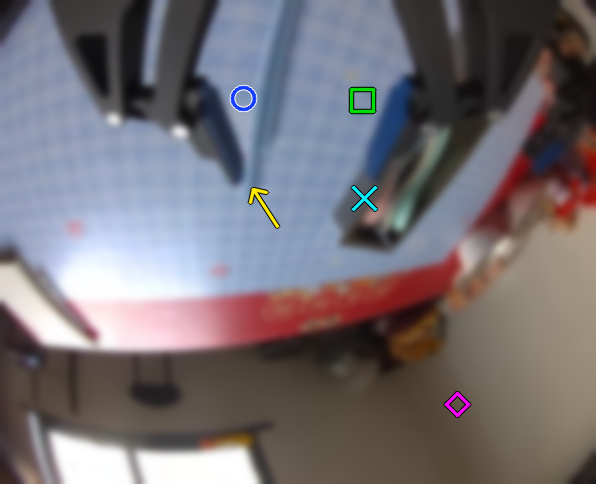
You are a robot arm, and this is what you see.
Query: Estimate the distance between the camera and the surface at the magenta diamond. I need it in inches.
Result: I'd estimate 29.6 inches.
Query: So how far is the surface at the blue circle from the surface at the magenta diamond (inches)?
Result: Around 52.3 inches.
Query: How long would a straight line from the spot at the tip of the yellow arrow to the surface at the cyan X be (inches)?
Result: Close to 4.2 inches.
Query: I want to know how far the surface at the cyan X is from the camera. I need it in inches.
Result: 8.9 inches.
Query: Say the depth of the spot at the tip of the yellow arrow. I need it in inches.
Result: 8.4 inches.
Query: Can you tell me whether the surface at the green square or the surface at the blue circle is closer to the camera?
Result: The surface at the blue circle is closer.
